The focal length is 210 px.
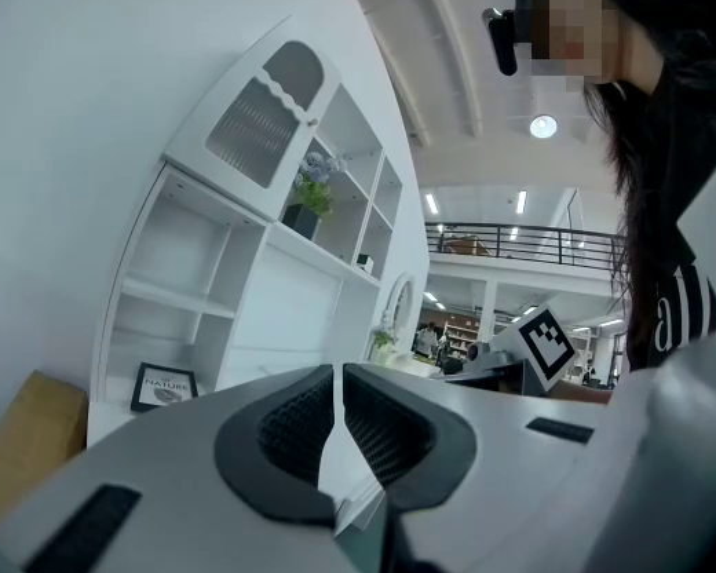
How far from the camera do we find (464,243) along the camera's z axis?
4.884 m

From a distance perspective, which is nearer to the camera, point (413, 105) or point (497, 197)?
point (413, 105)

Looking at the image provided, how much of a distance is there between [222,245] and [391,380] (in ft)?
2.349

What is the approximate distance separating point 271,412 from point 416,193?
2.453 m

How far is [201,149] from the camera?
29.8 centimetres

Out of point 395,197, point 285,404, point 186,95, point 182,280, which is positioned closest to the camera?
point 285,404

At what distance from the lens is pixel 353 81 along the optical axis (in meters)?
0.998

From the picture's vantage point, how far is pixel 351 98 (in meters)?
0.657

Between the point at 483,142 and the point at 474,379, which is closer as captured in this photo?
the point at 474,379

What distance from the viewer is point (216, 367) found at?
1.479 ft

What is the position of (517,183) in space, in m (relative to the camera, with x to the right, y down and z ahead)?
(4.110, -2.472, 4.314)

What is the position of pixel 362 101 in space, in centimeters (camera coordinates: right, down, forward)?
(6.8, -126.2, 111.7)

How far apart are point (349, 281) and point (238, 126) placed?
902 millimetres

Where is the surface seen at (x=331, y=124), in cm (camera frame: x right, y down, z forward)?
(-11.0, -76.6, 81.2)

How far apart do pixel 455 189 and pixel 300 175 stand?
231.77 inches

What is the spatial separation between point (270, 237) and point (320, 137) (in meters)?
0.617

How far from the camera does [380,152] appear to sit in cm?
91.9

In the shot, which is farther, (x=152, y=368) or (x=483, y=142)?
(x=483, y=142)

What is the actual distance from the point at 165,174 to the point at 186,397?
506mm

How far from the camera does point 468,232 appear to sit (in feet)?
15.648

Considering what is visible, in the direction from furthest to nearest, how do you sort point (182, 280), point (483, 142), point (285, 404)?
point (483, 142) → point (182, 280) → point (285, 404)

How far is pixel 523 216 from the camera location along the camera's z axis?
4897 millimetres

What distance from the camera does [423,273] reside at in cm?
273.4
